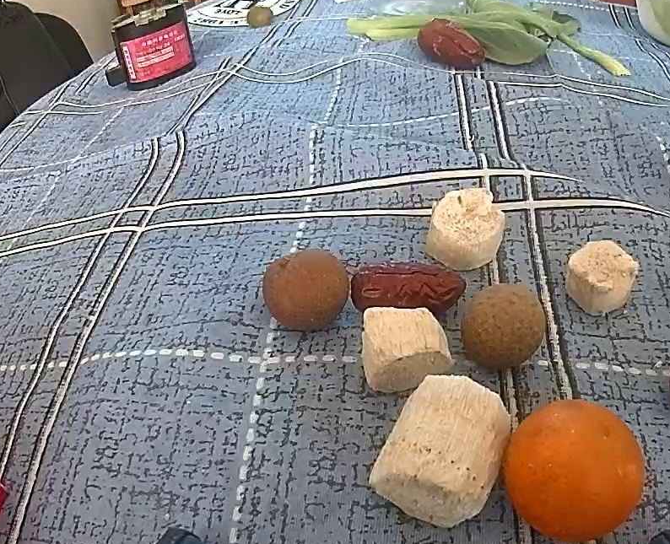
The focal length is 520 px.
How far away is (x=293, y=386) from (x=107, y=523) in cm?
6.3

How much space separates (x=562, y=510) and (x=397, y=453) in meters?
0.035

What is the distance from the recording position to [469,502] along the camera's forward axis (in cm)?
9.4

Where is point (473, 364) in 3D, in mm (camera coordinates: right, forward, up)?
(38, 136, -25)

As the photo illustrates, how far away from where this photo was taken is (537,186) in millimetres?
185

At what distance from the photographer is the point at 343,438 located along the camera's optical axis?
0.125 meters

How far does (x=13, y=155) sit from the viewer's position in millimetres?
308

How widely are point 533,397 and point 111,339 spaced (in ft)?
0.439

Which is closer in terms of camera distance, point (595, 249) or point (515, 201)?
point (595, 249)

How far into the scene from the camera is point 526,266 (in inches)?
6.50

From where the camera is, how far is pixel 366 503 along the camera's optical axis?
0.366 feet

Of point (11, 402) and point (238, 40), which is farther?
point (238, 40)

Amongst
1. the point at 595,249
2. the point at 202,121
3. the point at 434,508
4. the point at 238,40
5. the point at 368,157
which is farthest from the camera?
the point at 238,40

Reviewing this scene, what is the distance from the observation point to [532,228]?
177 millimetres

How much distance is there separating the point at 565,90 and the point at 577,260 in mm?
177

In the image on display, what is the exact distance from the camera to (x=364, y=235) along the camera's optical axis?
0.183 metres

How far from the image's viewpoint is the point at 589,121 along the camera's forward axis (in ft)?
0.700

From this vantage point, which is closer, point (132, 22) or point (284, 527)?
point (284, 527)

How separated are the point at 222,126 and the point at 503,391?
201 mm

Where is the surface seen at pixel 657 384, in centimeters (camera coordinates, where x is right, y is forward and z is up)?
(9.0, 12.4, -2.9)

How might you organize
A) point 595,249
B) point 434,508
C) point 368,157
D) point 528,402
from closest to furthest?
point 434,508
point 528,402
point 595,249
point 368,157

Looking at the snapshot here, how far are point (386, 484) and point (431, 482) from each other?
0.036 ft

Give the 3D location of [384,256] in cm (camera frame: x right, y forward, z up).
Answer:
(1.6, 17.4, 0.5)
